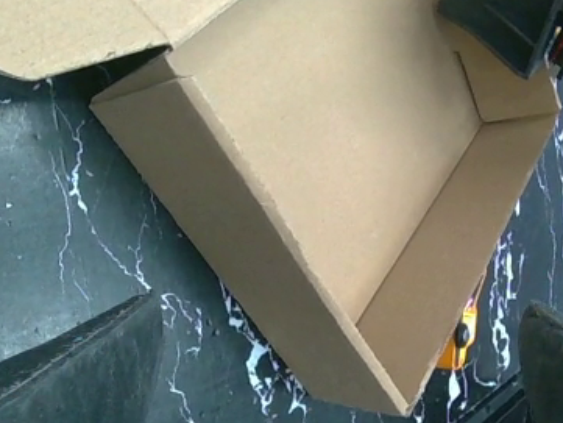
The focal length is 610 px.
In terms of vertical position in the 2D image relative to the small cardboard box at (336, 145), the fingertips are further down.
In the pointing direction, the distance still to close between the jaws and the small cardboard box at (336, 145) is 17.4 cm.
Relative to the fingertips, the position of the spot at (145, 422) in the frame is lower.
